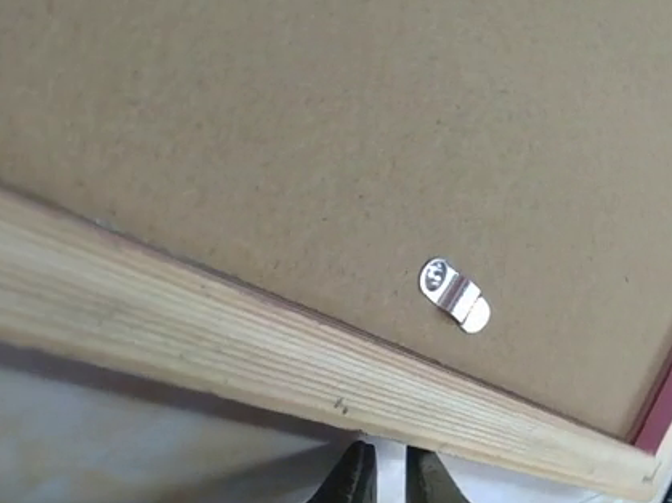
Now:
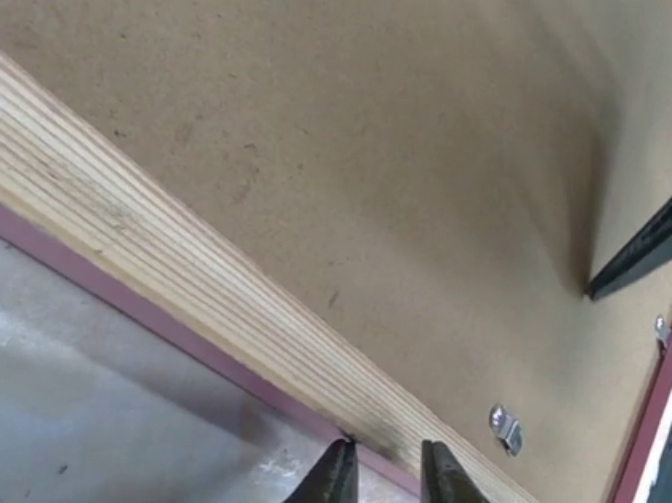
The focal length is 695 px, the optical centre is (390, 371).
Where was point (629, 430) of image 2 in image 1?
out of view
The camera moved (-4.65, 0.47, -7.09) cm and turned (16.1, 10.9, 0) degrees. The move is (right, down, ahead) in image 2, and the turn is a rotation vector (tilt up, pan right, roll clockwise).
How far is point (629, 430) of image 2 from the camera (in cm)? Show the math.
Match in image 1: out of view, so can't triangulate
Depth by eye: about 28.8 cm
